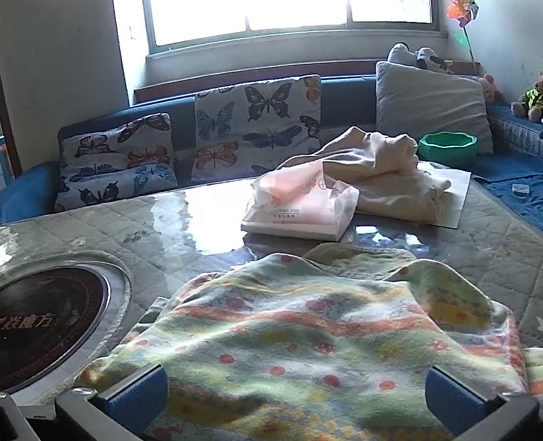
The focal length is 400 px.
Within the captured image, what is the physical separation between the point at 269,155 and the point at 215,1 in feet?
4.841

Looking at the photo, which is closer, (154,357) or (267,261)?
(154,357)

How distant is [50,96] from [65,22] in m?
0.432

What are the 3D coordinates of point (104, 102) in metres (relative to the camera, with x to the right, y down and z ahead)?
(-0.920, -0.671, 2.011)

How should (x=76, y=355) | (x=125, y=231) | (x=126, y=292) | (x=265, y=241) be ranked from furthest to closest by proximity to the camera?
1. (x=125, y=231)
2. (x=265, y=241)
3. (x=126, y=292)
4. (x=76, y=355)

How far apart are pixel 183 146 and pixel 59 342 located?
1692 millimetres

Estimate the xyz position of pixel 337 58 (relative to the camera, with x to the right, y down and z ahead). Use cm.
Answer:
(42.9, -110.6, 252.4)

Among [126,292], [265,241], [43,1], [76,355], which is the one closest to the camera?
[76,355]

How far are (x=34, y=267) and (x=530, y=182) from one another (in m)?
1.593

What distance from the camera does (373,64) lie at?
2.271 meters

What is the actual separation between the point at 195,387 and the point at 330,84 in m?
1.886

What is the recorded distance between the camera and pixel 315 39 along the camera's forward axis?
2490 millimetres

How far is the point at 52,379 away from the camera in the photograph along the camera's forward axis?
287 millimetres

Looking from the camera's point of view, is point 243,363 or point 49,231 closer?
point 243,363

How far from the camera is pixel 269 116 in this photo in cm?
185.1

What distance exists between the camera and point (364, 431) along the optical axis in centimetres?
19.2

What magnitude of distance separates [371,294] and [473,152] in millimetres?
1520

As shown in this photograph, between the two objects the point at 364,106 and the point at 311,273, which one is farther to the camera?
the point at 364,106

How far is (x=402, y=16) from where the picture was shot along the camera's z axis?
8.472 ft

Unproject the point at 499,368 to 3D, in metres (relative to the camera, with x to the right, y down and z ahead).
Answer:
(0.138, 0.086, 0.200)

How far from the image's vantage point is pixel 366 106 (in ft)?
6.362

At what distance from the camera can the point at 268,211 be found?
0.454 metres

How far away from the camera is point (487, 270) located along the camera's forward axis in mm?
354
